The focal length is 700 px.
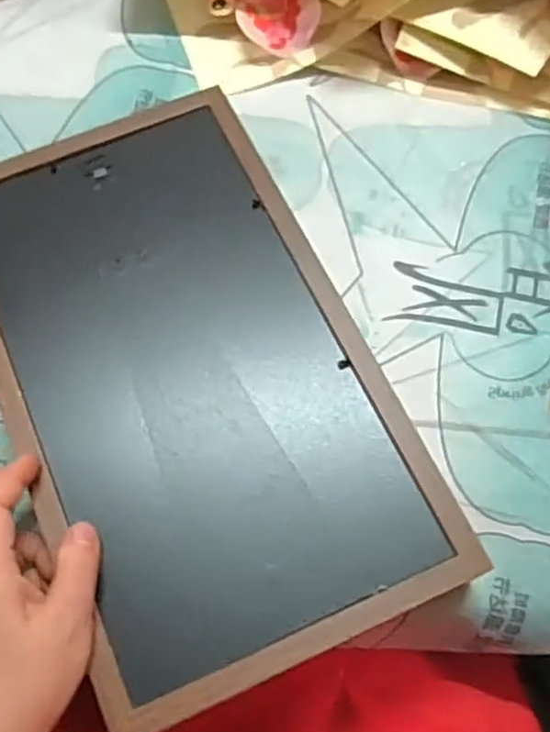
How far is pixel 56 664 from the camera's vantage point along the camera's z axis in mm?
301

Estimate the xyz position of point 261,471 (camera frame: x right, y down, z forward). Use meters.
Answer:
(-0.007, 0.055, 0.361)

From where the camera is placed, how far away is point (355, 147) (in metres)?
0.51

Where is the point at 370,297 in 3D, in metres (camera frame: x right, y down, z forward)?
(0.062, -0.044, 0.458)

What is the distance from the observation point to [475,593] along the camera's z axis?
1.238 feet

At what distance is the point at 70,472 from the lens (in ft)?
1.19

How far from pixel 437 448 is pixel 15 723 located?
0.869 ft

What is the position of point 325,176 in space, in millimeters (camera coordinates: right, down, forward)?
(36, -133, 503)

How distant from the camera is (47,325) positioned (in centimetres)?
39.9

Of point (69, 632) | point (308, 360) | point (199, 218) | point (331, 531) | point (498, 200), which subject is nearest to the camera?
point (69, 632)

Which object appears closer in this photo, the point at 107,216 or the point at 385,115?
the point at 107,216

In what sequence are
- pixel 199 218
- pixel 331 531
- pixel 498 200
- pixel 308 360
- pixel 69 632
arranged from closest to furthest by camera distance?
1. pixel 69 632
2. pixel 331 531
3. pixel 308 360
4. pixel 199 218
5. pixel 498 200

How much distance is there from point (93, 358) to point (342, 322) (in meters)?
0.14

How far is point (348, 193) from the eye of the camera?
19.51 inches

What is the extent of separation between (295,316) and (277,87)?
22.5 cm

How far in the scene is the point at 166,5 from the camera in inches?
22.53

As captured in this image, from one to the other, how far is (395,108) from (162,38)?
191mm

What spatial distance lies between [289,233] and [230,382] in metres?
0.10

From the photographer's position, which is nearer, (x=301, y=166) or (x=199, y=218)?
(x=199, y=218)

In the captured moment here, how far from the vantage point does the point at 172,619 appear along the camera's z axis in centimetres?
33.1

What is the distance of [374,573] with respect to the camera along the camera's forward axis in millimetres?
341

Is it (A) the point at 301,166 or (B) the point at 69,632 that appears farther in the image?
(A) the point at 301,166

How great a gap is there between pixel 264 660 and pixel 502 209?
340mm
